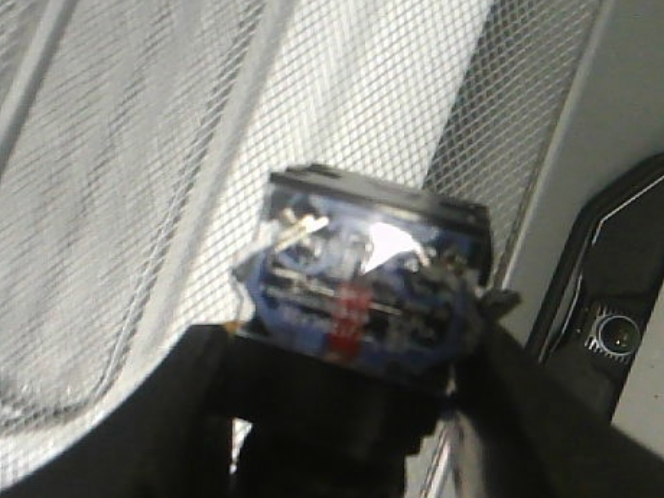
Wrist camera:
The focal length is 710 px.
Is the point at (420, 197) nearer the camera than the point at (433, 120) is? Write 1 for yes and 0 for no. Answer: 1
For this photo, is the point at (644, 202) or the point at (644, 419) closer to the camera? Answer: point at (644, 419)
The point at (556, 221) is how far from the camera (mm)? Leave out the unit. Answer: 1054
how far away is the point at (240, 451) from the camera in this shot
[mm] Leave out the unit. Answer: 116
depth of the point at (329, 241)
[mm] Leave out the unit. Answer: 105
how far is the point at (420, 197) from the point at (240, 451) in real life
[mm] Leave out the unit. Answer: 50
